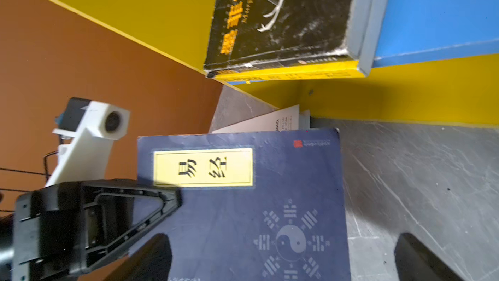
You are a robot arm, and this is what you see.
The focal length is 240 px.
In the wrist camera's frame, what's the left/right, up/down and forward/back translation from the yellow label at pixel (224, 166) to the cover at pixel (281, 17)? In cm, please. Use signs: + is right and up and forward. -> 5.0, 11.8, -1.3
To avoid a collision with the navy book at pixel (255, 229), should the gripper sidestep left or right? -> right
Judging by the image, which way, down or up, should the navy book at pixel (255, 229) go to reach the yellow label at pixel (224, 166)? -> up
